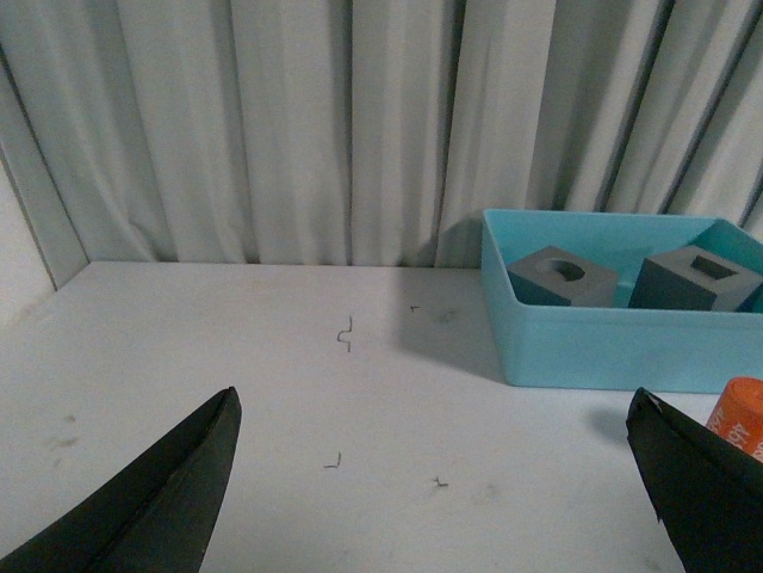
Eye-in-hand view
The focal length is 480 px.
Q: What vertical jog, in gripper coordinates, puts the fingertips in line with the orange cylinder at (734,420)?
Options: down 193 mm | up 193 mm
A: down 193 mm
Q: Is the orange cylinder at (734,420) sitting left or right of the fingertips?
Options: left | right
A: right
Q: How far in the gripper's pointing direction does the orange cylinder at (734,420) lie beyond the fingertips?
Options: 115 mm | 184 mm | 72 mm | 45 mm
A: 184 mm
